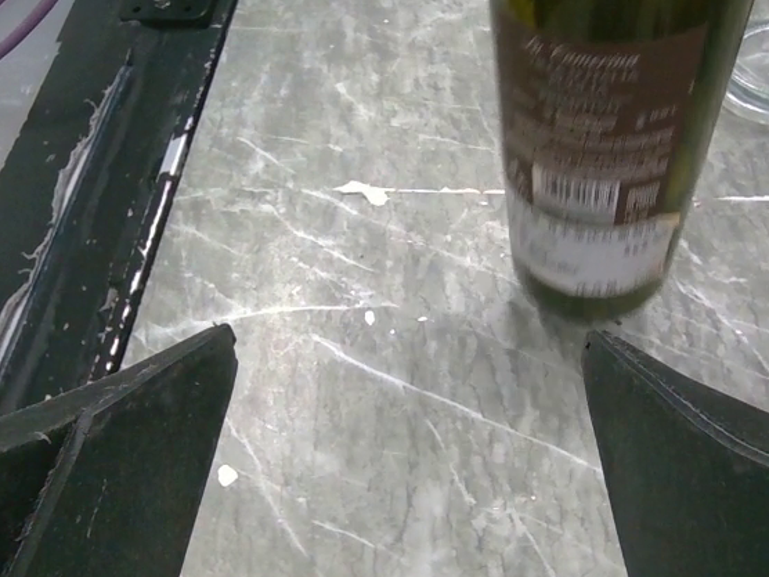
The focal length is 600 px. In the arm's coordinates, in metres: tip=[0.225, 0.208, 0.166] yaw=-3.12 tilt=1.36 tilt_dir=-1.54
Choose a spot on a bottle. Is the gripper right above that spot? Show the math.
Bottle: at (618, 14)
Going straight down, the gripper lands at: (436, 466)
Error right in the picture ~ 0.058 m
Error up in the picture ~ 0.079 m
Picture right, in the arm's axes = (cos(yaw), sin(yaw)) = (cos(-3.12), sin(-3.12)) = (-1.000, -0.022)
Picture up, in the arm's axes = (-sin(yaw), cos(yaw)) = (0.022, -1.000)
Move = error right * picture right + error up * picture up = 0.058 * (-1.000, -0.022) + 0.079 * (0.022, -1.000) = (-0.056, -0.080) m
Target = tip + move = (0.225, 0.208) + (-0.056, -0.080) = (0.169, 0.128) m
Distance to move = sqrt((-0.056)**2 + (-0.080)**2) = 0.098 m
Lined up (within 0.02 m)? 0.098 >= 0.02, so no
